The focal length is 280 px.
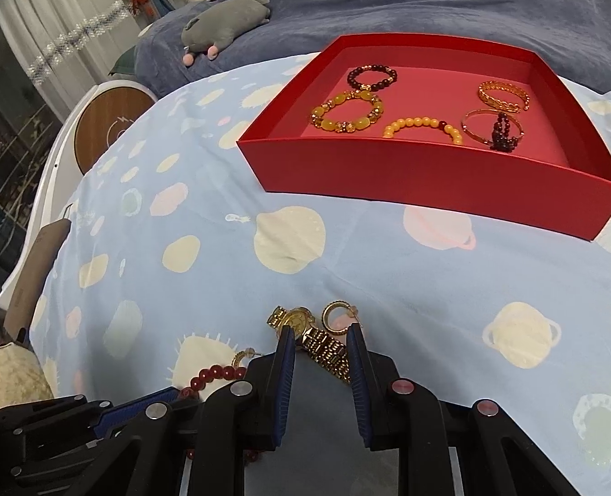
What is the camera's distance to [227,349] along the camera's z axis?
0.146 metres

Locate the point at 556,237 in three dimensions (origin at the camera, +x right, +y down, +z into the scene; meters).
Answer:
(0.150, -0.009, 0.120)

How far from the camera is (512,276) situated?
11.9 cm

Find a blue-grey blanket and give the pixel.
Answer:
(409,5)

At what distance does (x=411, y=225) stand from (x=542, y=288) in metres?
0.086

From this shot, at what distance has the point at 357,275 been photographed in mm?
149

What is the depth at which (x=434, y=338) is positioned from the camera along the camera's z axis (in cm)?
11.8

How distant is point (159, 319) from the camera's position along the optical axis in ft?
0.566

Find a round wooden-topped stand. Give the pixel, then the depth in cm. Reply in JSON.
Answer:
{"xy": [109, 128], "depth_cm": 83.3}

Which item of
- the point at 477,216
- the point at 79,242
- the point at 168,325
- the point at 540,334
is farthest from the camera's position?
the point at 79,242

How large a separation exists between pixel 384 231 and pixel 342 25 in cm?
86.9

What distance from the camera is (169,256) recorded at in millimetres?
204

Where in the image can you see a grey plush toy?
(227,19)

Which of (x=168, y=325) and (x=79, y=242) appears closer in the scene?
(x=168, y=325)

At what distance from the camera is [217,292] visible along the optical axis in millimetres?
171

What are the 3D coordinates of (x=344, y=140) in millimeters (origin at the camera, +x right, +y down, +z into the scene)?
(20, -57, 141)

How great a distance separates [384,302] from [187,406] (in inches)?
4.02

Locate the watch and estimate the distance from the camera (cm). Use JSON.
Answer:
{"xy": [298, 319], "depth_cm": 13.9}

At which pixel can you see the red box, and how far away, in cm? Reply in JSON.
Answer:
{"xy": [432, 173], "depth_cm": 13.6}

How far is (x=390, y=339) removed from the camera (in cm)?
12.4

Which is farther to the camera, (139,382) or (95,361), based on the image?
(95,361)

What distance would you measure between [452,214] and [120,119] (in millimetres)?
1211
